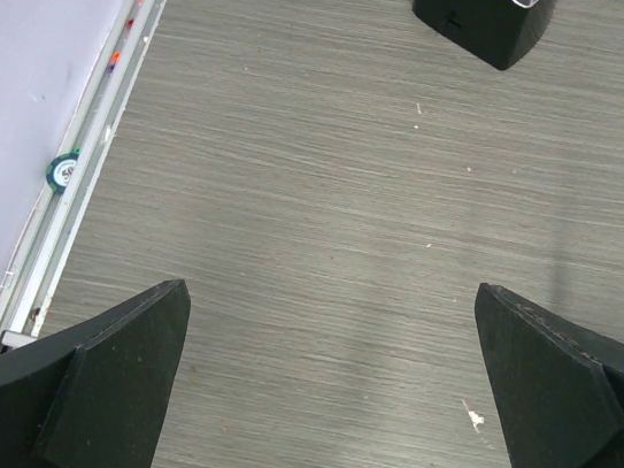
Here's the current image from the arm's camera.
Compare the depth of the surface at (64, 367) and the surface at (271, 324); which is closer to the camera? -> The surface at (64, 367)
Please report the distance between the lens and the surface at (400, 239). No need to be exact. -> Roughly 38 centimeters
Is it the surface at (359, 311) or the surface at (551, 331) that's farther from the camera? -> The surface at (359, 311)
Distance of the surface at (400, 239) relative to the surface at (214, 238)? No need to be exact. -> Roughly 14 centimeters
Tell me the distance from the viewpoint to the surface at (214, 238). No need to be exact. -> Roughly 39 centimeters
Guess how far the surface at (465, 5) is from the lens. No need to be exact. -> Roughly 39 centimeters
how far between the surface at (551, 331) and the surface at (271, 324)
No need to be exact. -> Roughly 28 centimeters
